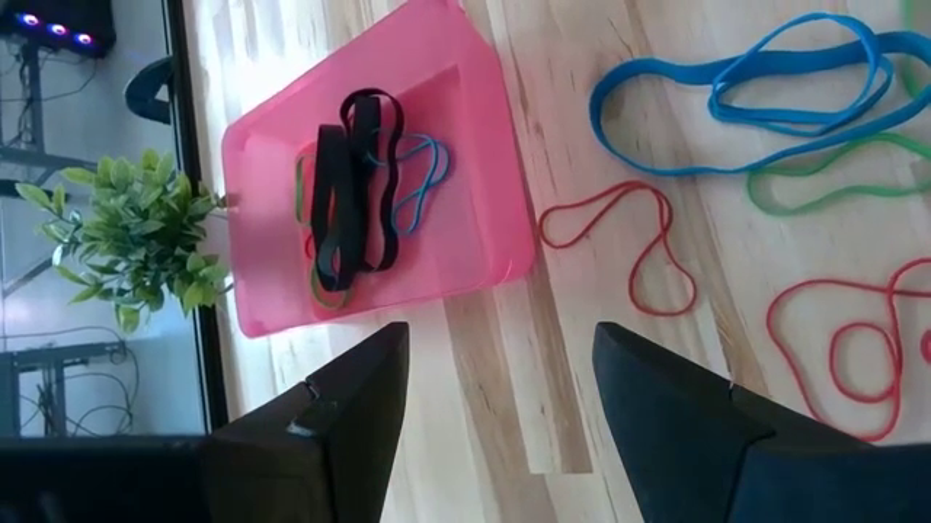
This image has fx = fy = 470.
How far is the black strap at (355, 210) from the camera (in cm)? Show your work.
Actual size ≈ 15.0 cm
Edge pixels: (352, 280), (361, 90)
Size in pixels = √((361 - 352)² + (280 - 90)²) = 190 px
Distance = focal length · actual size / size in pixels = 470 · 15.0 / 190 = 37.1 cm
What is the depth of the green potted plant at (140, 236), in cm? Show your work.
Actual size ≈ 13.7 cm
Edge pixels: (54, 264), (210, 214)
Size in pixels = √((210 - 54)² + (264 - 214)²) = 164 px
Distance = focal length · actual size / size in pixels = 470 · 13.7 / 164 = 39.3 cm
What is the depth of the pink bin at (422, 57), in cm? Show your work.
Actual size ≈ 19.2 cm
Edge pixels: (339, 49), (393, 305)
Size in pixels = √((393 - 339)² + (305 - 49)²) = 262 px
Distance = focal length · actual size / size in pixels = 470 · 19.2 / 262 = 34.4 cm
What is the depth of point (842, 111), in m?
0.219
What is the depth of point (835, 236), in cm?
22.1
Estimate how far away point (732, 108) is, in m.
0.245
